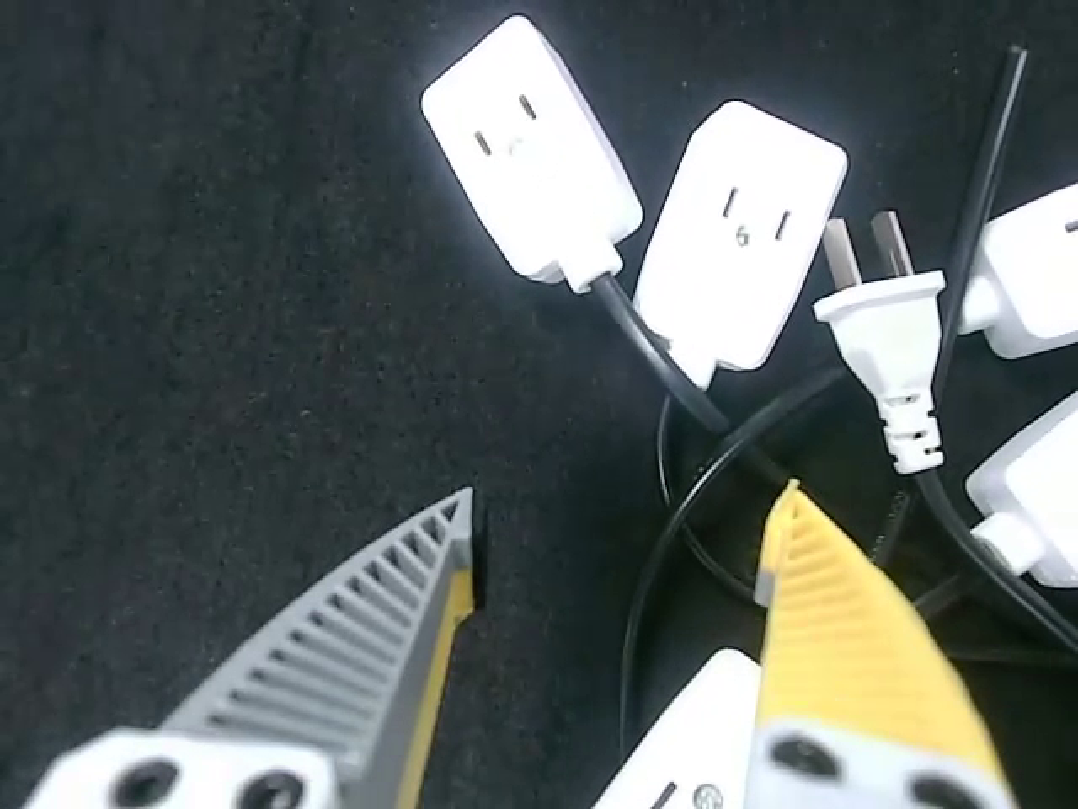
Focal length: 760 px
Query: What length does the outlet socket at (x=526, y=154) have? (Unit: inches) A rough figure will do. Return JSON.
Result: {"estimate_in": 2}
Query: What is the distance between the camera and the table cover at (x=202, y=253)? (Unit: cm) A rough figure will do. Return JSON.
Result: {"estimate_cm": 18}
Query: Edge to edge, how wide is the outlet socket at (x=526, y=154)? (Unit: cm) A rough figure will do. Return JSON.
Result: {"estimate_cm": 3}
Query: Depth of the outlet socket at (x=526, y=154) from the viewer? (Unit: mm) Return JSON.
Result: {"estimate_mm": 157}
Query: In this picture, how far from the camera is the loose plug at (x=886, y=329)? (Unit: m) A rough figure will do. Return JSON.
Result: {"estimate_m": 0.15}
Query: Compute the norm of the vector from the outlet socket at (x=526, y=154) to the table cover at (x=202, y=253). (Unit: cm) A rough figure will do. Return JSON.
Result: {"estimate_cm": 8}
